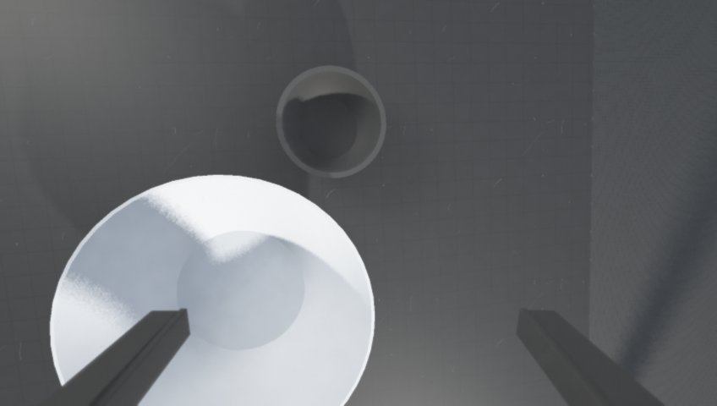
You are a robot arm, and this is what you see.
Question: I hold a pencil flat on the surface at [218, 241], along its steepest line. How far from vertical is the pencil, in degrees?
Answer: 90

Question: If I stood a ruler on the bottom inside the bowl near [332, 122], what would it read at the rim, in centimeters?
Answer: 4

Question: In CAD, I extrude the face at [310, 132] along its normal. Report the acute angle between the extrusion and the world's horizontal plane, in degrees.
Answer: 90

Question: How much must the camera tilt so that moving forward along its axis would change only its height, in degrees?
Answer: 11

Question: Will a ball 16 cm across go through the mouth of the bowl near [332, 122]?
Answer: No.

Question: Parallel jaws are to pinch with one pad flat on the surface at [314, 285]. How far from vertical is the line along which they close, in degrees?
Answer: 56

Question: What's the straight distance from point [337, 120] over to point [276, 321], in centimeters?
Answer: 20

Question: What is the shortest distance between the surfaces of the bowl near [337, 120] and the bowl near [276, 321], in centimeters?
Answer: 3

